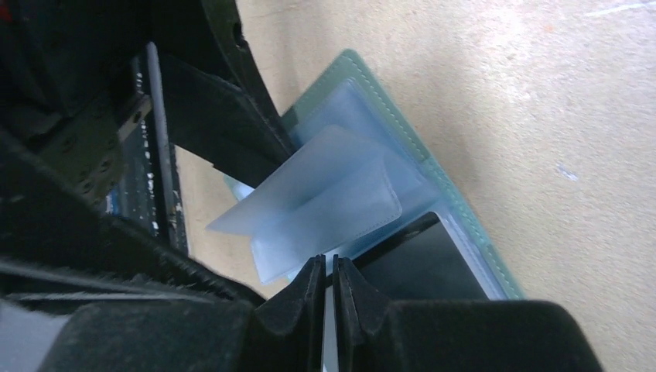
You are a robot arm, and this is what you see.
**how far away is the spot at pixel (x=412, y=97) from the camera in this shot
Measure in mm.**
154

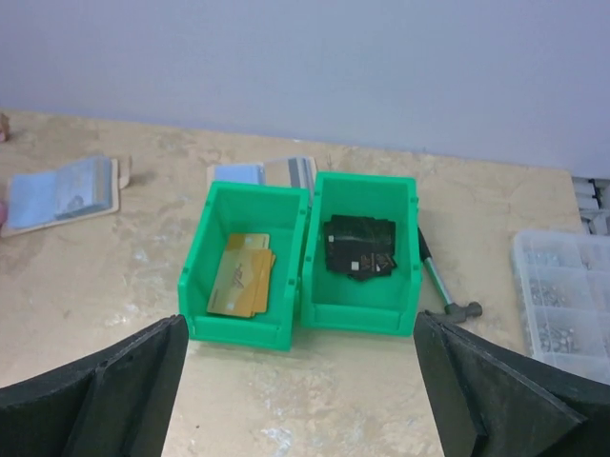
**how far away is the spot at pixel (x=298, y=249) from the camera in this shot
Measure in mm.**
448

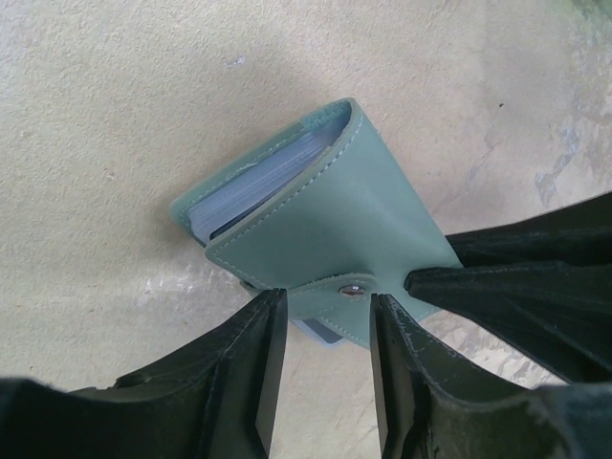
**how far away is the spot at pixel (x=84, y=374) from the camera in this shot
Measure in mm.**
170

